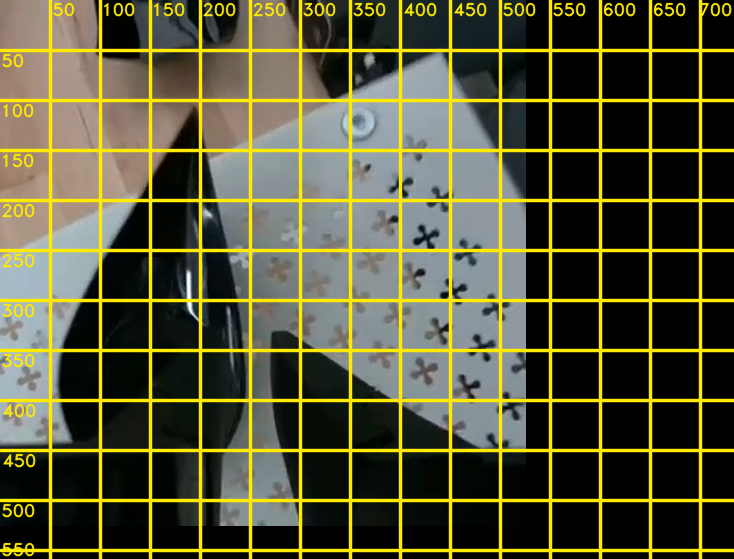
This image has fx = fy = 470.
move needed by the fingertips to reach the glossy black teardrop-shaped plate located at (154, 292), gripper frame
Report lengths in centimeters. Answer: 2.4 cm to the left, then 0.7 cm up, then 1.6 cm forward
